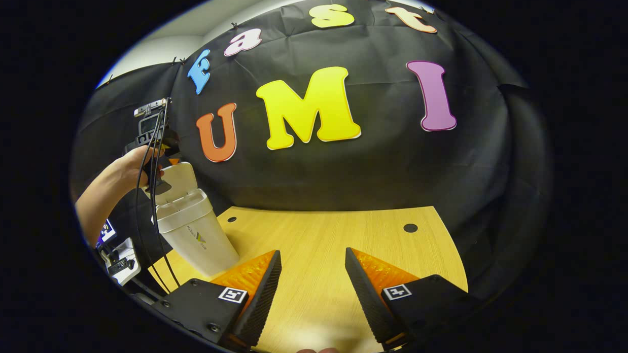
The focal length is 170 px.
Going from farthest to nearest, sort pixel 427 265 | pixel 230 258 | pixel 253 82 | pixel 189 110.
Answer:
pixel 189 110, pixel 253 82, pixel 230 258, pixel 427 265

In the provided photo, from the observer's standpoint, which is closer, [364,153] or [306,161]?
[364,153]

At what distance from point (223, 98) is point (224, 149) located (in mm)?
278

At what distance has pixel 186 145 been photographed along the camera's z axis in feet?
2.26

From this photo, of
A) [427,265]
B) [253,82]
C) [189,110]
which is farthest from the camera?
[189,110]

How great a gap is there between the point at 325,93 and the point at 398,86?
0.784ft

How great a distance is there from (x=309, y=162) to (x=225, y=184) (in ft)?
1.57

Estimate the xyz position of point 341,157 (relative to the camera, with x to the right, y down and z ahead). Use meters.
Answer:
(0.094, -0.073, 0.541)

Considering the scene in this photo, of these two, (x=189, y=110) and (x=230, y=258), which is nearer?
(x=230, y=258)

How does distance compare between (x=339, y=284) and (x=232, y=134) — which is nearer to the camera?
(x=339, y=284)

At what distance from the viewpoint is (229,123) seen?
613mm

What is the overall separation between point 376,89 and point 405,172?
1.085ft

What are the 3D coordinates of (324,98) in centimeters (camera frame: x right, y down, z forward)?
(3.4, -28.7, 47.0)

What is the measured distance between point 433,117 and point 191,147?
109.5 centimetres

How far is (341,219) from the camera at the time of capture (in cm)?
63.0

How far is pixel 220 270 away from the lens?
382 millimetres

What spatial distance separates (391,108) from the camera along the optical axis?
1.370ft

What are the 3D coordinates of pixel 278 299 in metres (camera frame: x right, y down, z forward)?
(-0.089, 0.358, 0.291)

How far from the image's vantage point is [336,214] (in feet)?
2.19

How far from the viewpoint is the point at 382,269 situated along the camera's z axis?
9.5 centimetres

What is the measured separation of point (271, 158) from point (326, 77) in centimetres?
40.1

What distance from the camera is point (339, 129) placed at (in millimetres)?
500

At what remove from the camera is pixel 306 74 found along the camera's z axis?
0.46m
